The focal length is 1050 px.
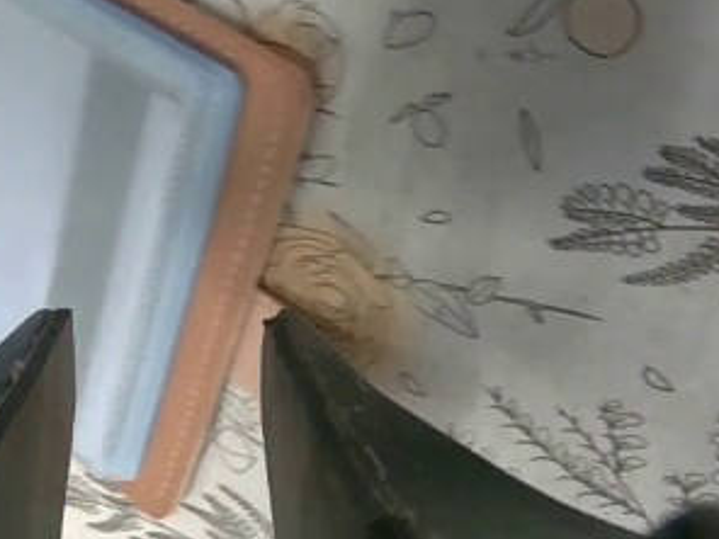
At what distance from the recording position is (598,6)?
13.1 cm

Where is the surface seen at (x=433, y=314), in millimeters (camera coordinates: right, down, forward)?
(10, 7, 162)

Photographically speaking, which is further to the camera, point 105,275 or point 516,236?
point 105,275

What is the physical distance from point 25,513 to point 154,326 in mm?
84

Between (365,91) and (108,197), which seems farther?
(108,197)

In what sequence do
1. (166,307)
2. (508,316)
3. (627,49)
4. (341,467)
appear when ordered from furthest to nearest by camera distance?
(166,307)
(508,316)
(627,49)
(341,467)

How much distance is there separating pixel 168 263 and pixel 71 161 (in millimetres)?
24

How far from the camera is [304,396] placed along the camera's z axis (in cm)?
10.9

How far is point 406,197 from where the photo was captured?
6.14 inches

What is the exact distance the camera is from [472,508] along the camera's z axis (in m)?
0.081

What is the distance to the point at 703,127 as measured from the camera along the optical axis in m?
0.132

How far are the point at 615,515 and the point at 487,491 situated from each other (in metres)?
0.082

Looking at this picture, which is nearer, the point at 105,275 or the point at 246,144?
the point at 246,144

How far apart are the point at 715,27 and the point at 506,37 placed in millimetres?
25

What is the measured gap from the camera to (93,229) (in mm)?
179

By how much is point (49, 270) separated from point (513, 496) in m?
0.125

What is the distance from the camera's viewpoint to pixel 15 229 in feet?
0.624

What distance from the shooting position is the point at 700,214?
0.136 metres

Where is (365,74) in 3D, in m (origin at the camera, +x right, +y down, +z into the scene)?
(0.000, -0.028, 0.150)

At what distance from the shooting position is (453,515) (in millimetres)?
79

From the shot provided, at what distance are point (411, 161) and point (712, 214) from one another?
0.040 m

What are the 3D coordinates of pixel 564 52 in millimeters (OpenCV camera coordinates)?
(25, -27, 135)

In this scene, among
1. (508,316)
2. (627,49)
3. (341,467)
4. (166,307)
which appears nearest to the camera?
(341,467)
